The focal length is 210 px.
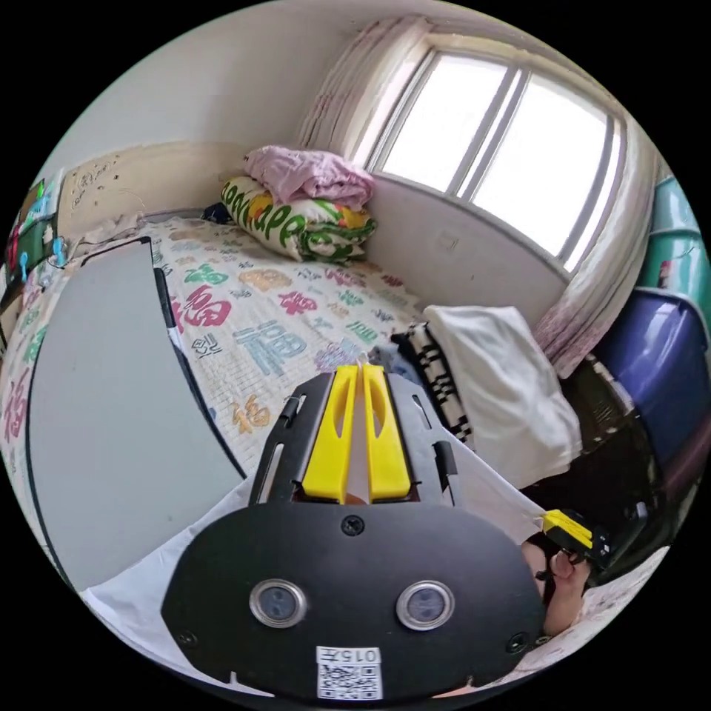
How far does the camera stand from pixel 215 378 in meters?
0.605

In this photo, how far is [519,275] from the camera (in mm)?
1292

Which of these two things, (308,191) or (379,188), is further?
(379,188)

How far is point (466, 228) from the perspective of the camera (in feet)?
4.705

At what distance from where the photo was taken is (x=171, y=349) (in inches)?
22.51

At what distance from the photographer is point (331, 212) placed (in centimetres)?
143.7

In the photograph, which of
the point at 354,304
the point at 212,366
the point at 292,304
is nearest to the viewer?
the point at 212,366

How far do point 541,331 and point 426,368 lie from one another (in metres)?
1.269

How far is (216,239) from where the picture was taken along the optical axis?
1.380 m

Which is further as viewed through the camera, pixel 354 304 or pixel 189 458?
pixel 354 304

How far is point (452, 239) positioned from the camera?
1535 mm

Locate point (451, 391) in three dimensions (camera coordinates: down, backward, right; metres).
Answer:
(0.088, -0.625, 0.302)

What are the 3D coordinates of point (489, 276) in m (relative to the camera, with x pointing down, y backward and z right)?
(-0.730, -1.459, 1.109)

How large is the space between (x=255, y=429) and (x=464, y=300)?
72.54 inches

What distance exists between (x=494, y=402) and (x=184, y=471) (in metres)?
0.857

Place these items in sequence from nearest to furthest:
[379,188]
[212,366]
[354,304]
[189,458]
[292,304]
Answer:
[189,458]
[212,366]
[292,304]
[354,304]
[379,188]

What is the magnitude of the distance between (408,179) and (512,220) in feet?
3.466

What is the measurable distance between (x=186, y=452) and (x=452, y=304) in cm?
203.3

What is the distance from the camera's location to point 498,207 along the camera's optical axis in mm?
1350

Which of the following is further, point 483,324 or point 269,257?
point 269,257

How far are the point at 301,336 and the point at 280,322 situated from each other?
131 mm

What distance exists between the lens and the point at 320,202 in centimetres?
136.3

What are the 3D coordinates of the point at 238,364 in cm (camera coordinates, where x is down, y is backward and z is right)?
(0.1, -68.1, -42.8)
